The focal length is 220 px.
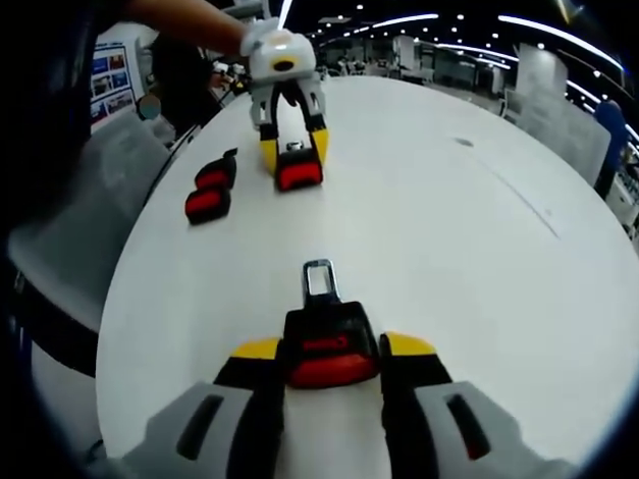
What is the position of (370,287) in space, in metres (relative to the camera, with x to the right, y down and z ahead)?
(0.037, 0.035, 0.150)

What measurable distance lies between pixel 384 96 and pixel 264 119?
601 millimetres

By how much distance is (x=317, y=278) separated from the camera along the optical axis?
0.513 ft

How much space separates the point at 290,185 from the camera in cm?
22.6

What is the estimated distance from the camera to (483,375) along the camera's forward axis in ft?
0.298

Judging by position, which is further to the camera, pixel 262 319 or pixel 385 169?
pixel 385 169

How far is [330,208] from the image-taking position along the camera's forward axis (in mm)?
212

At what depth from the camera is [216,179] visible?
0.761ft

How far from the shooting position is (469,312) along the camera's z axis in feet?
0.408

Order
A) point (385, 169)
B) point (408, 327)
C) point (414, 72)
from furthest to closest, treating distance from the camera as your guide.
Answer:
point (414, 72) > point (385, 169) > point (408, 327)

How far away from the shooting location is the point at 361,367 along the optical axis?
0.091 metres

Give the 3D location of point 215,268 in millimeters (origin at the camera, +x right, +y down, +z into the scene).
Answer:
(-92, 25, 175)

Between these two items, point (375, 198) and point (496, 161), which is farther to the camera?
point (496, 161)

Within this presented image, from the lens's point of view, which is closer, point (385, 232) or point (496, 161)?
point (385, 232)

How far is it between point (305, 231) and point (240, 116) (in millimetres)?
599

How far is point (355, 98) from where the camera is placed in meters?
0.591

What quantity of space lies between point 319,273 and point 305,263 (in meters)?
0.017

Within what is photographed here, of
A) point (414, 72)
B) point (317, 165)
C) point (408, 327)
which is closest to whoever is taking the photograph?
point (408, 327)

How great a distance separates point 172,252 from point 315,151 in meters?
0.201

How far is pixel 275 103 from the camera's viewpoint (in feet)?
0.765

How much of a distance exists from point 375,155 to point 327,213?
0.143m

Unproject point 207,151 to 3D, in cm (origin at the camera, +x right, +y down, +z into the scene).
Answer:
(-23.9, -18.8, 38.6)

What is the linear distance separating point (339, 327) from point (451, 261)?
0.116 m
